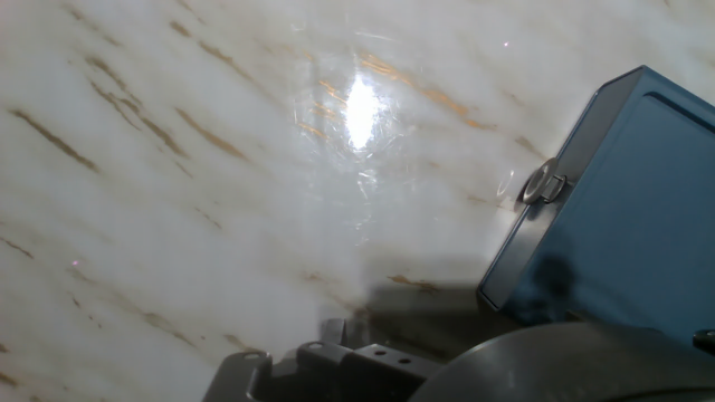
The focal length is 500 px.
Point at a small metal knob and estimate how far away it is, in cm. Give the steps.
Pixel: (544, 184)
Endpoints: (532, 204), (556, 167)
Size in the image = sqrt((556 - 532)**2 + (204 - 167)**2) = 44 px
Real size ~ 3.3 cm
Depth = focal length * real size / size in the image = 500 * 3.3 / 44 = 37.5 cm
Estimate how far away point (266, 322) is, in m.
0.43
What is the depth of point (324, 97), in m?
0.43
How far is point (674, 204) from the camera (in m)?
0.35
